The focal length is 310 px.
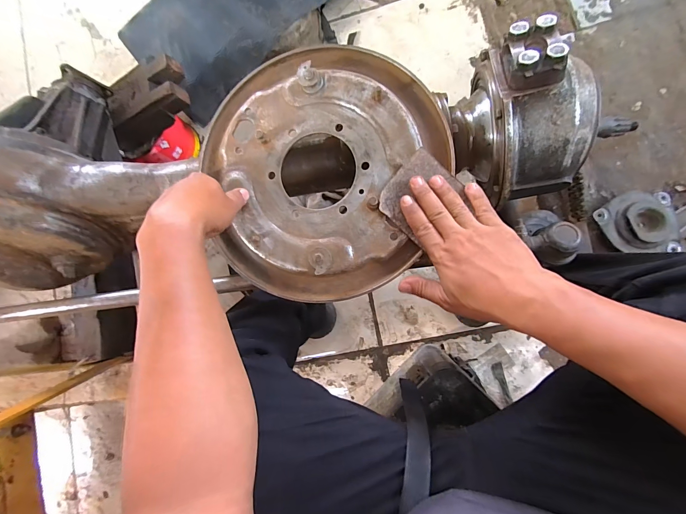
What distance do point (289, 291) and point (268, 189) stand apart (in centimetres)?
12.6

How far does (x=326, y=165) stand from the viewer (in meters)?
0.415

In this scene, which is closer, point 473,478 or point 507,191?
point 473,478

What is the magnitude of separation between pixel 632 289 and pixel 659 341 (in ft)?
0.453

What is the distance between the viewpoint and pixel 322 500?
0.953 feet

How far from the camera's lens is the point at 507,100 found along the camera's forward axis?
1.082 ft

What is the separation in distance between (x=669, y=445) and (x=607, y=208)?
491mm

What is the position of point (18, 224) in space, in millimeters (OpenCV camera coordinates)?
(-408, -41, 394)

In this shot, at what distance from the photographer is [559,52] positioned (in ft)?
0.979

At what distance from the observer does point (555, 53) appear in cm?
30.1

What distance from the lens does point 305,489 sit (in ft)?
0.935

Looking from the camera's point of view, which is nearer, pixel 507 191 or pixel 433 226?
pixel 433 226

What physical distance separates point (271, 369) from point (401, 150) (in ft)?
0.930

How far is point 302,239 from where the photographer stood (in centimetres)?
37.1

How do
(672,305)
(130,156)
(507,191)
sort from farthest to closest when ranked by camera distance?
(130,156), (507,191), (672,305)

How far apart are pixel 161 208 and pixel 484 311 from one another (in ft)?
0.979

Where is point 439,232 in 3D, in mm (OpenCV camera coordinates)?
(102, -26, 332)

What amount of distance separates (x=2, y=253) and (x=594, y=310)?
26.42 inches

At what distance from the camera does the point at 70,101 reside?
51.7 cm

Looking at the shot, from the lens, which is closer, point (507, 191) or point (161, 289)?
point (161, 289)

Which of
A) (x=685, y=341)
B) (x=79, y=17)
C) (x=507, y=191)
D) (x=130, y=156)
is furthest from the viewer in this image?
(x=79, y=17)

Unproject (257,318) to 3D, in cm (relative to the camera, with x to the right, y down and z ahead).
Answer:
(-12.6, 9.1, 46.2)

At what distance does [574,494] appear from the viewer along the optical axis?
29.5cm
